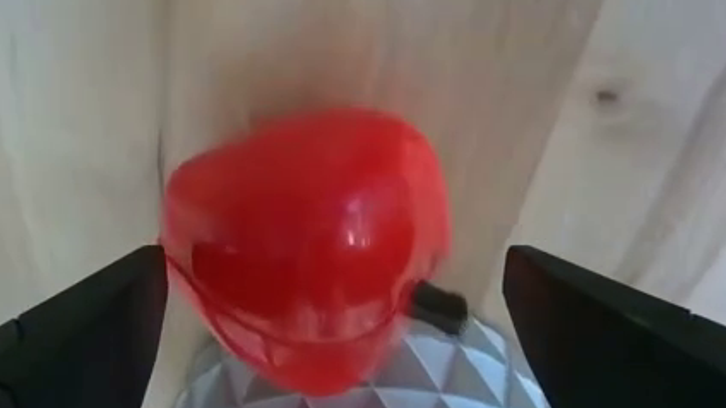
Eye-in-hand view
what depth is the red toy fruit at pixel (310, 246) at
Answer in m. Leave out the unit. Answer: 0.095
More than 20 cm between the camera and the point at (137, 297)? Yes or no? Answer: No.
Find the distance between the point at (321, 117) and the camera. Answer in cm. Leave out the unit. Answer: 10.8
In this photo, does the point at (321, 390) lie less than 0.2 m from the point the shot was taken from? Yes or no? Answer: Yes.
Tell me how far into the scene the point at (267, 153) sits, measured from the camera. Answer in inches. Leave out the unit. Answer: 4.0
